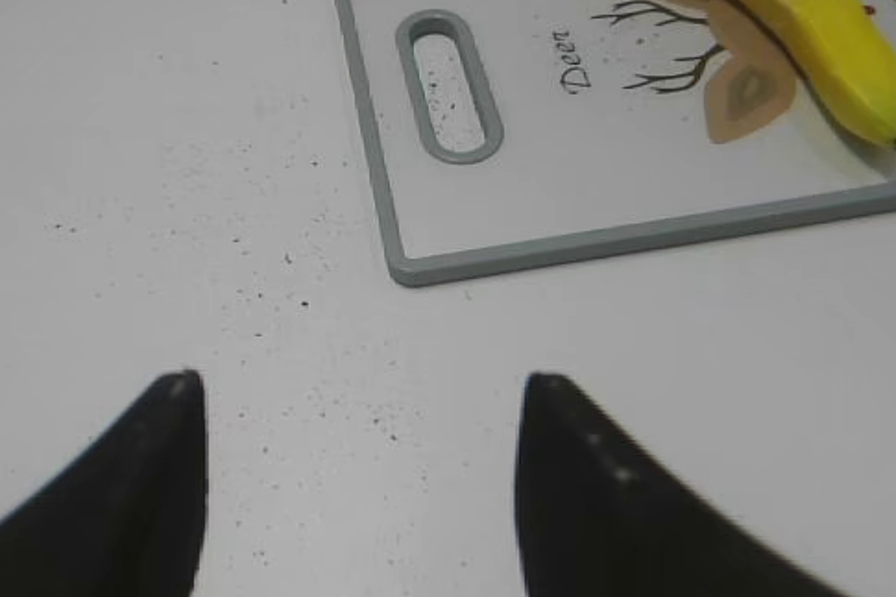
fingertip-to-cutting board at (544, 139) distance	13.1 inches
